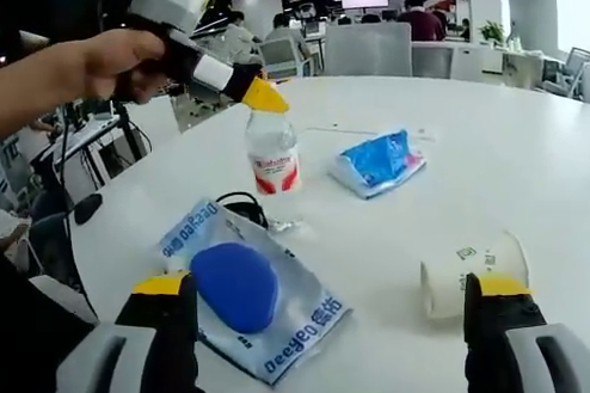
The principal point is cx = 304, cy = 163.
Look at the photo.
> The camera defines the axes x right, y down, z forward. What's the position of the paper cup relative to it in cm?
[9.6, 9.4, 17.1]
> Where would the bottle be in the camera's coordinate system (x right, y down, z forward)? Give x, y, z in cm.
[-5.3, -3.0, 25.1]
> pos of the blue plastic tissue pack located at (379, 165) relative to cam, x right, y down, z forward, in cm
[8.8, 0.0, 38.7]
